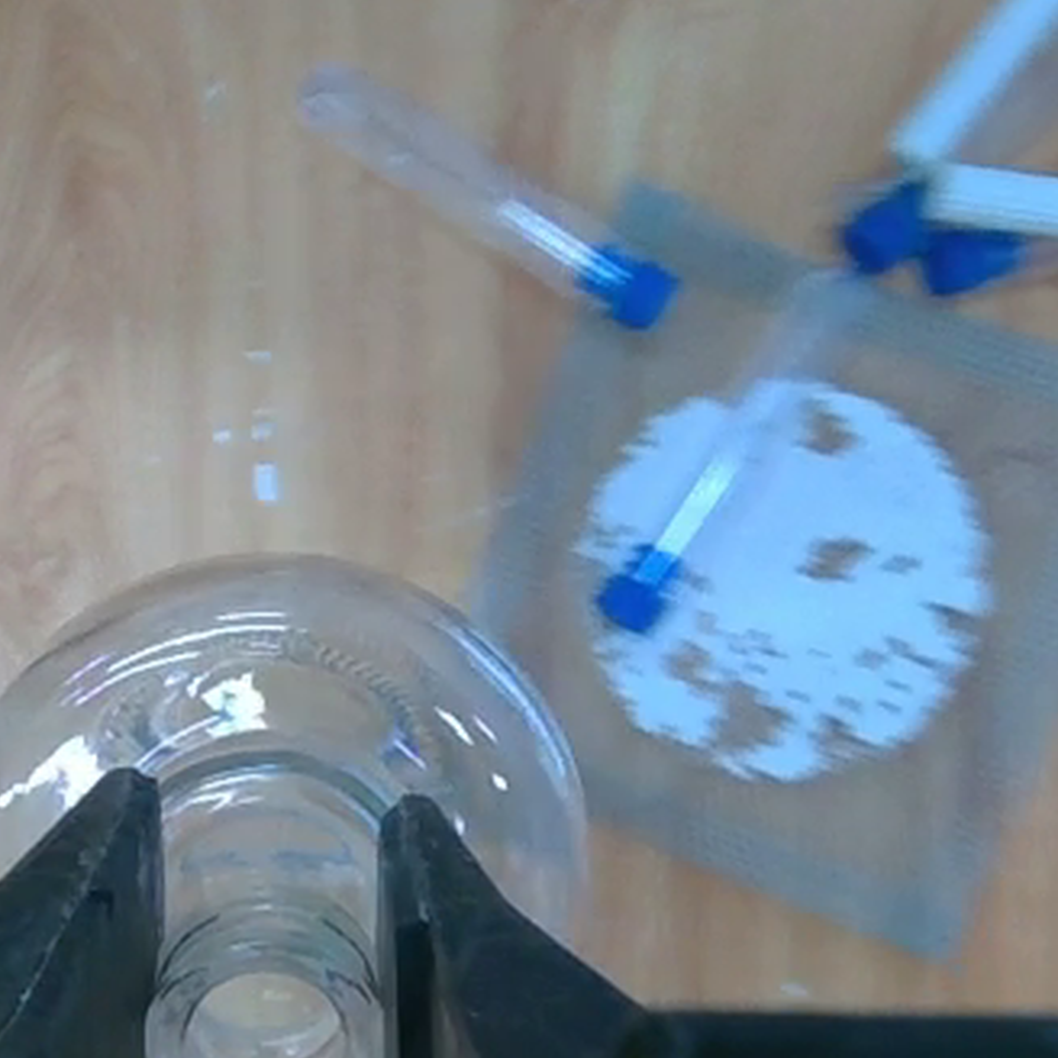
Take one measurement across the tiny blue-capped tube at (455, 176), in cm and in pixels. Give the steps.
Real span ≈ 8.7 cm
Edge pixels: (306, 79), (662, 312)
Span in the image = √((662 - 306)² + (312 - 79)²) = 425 px
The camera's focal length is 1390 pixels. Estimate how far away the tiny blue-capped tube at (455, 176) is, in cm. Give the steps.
Distance = focal length × real span / span in the image = 1390 × 8.7 / 425 = 28.5 cm
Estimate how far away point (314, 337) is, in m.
0.29
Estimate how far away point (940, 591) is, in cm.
28.8
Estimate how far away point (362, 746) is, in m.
0.16
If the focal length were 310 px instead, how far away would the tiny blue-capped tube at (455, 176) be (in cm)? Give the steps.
Distance = focal length × real span / span in the image = 310 × 8.7 / 425 = 6.3 cm
